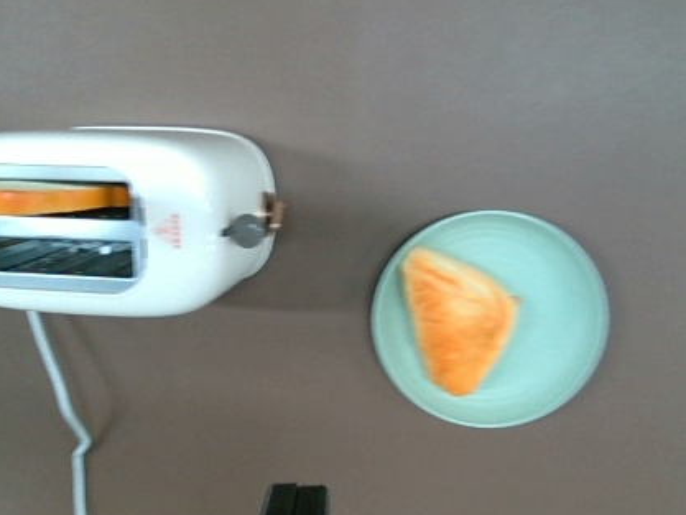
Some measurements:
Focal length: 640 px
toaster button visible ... 1.
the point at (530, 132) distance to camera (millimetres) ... 540
